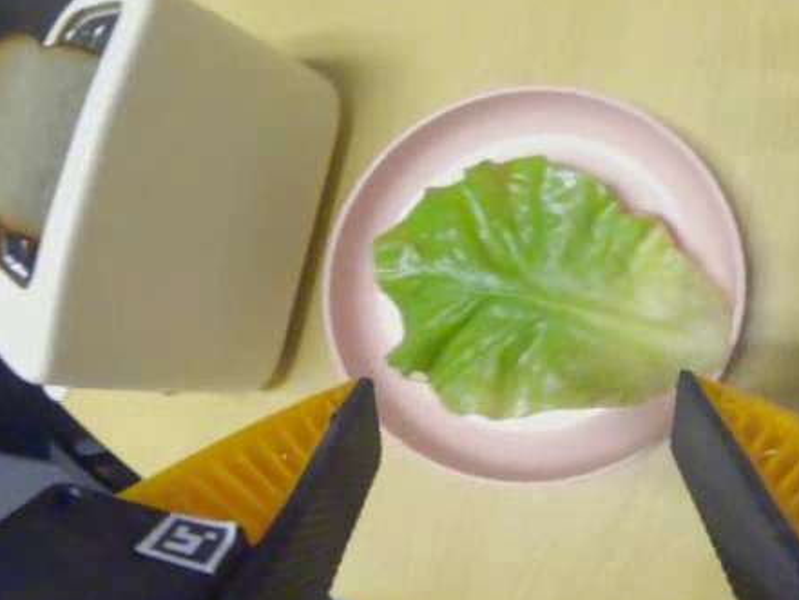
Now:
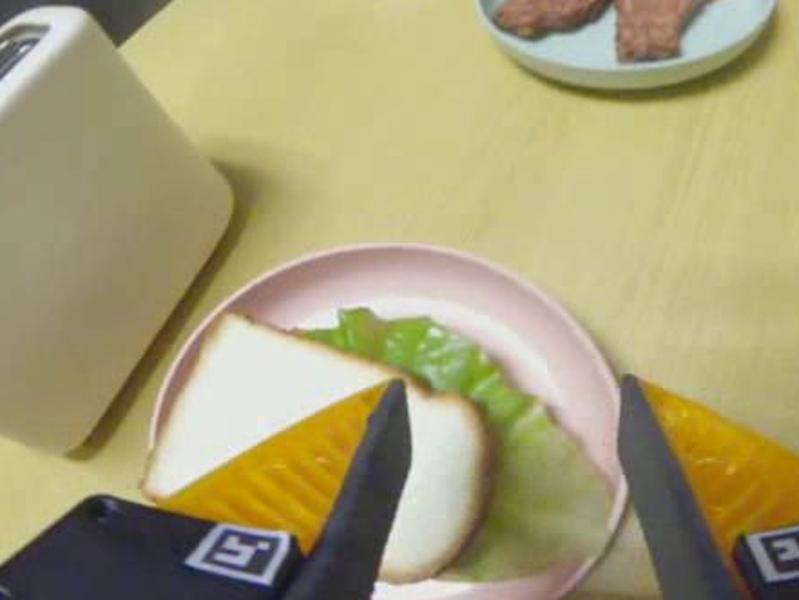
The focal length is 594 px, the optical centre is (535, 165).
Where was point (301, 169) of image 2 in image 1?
[386, 43]
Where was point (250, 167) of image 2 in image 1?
[338, 56]
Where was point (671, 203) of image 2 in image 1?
[738, 5]
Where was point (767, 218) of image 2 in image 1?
out of view
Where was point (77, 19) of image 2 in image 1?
out of view
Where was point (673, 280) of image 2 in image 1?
[757, 73]
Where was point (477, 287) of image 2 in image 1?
[590, 107]
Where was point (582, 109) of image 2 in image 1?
out of view
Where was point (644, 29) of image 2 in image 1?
out of view
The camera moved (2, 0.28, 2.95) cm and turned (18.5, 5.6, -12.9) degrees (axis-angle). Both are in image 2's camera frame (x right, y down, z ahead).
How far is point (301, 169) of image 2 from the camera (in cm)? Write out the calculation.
Same point in image 1: (386, 43)
Lens distortion: too large to triangulate
Estimated depth ≈ 35.0 cm
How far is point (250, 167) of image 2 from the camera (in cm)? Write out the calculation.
Same point in image 1: (338, 56)
Lens distortion: too large to triangulate
Estimated depth ≈ 35.7 cm
